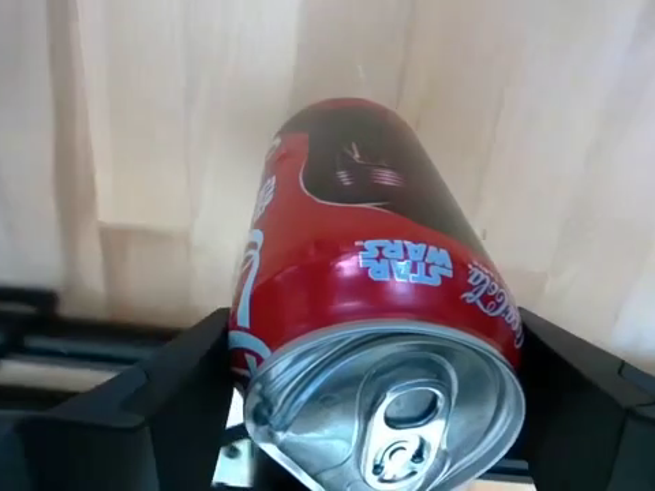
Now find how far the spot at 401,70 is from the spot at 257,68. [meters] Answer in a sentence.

The segment joining the spot at 257,68 and the spot at 401,70 has a length of 0.062 m.

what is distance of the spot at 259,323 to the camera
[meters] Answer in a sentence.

The range from the camera to the spot at 259,323 is 0.076 m.

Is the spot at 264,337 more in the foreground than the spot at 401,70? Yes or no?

Yes.

